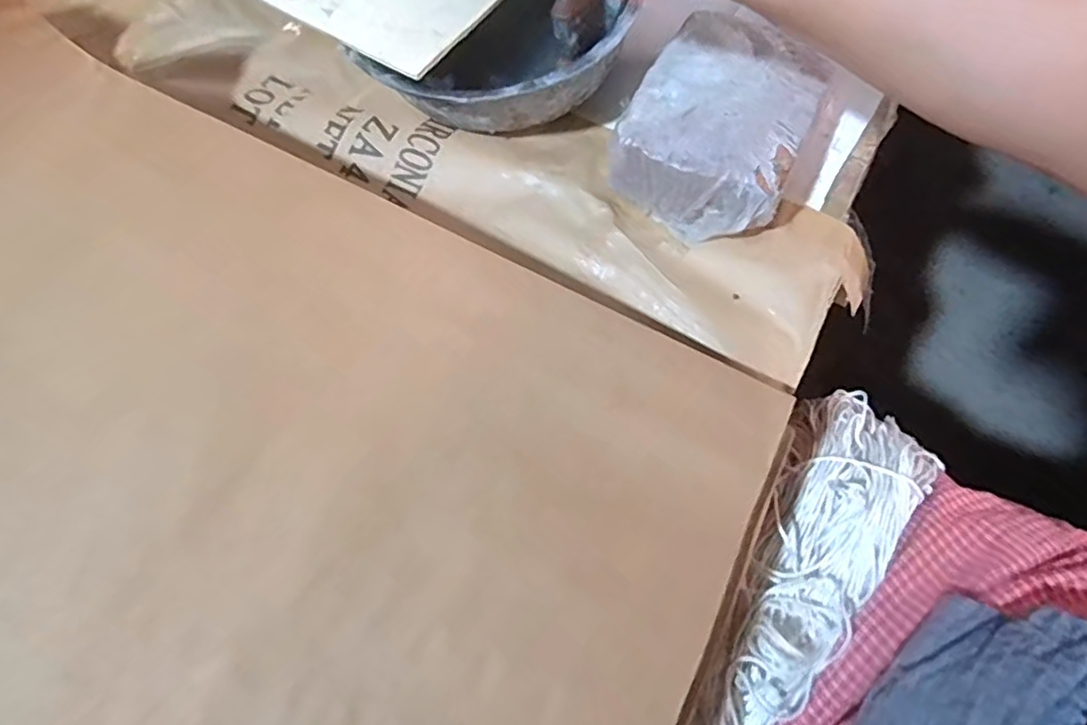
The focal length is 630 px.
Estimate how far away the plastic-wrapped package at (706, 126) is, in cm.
43.3
